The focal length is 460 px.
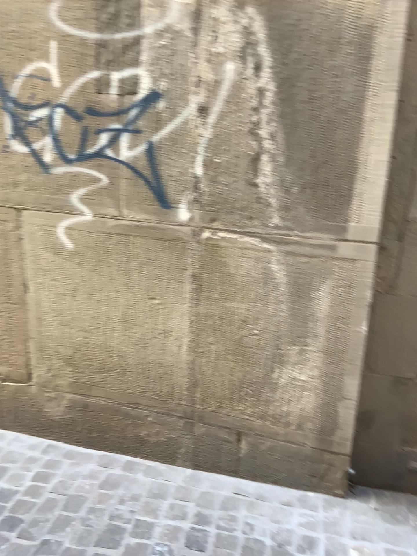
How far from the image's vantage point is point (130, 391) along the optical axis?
2191 mm

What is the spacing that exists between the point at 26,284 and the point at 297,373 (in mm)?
1326

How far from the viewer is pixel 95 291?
6.88ft

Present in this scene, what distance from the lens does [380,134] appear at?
5.24 ft

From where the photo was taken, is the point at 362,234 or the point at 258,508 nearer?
the point at 362,234

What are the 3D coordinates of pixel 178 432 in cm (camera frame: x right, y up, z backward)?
(-15, -73, -217)

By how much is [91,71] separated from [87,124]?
20cm

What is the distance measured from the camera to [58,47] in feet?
6.06

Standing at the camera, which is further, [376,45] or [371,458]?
[371,458]

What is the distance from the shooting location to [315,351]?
187 cm

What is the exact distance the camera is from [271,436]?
6.65 ft

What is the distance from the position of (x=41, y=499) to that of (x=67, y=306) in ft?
2.78

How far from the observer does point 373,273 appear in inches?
72.2

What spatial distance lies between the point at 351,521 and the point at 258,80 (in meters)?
1.76

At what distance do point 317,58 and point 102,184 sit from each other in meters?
0.97

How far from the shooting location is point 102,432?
2299mm

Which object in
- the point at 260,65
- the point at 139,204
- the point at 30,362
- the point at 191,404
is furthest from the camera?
the point at 30,362

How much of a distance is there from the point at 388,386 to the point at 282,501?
67 cm

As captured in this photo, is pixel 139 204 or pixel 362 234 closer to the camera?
pixel 362 234

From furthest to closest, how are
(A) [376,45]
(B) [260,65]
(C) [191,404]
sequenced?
(C) [191,404], (B) [260,65], (A) [376,45]

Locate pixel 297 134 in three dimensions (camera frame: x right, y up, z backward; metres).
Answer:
(0.32, 0.51, -1.67)

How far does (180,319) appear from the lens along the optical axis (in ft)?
6.59

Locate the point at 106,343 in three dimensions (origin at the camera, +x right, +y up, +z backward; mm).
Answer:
(-481, -312, -2158)
